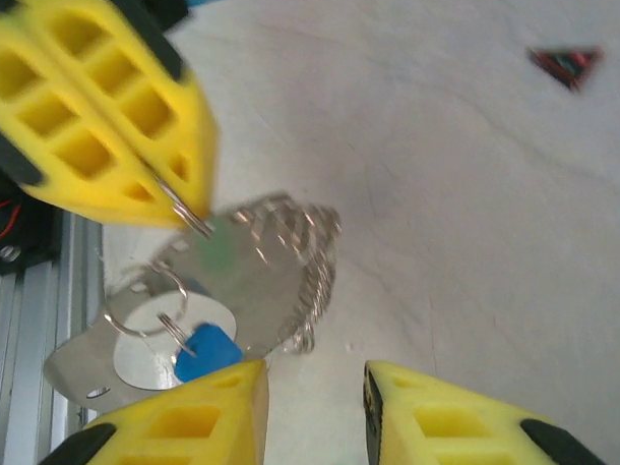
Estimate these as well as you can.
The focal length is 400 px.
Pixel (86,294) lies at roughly 310 millimeters from the camera.
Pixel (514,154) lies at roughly 329 millimeters from the camera.
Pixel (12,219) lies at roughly 342 millimeters from the camera.
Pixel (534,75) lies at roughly 378 millimeters from the camera.
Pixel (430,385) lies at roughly 77 millimeters from the camera.
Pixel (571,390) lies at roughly 228 millimeters from the camera.
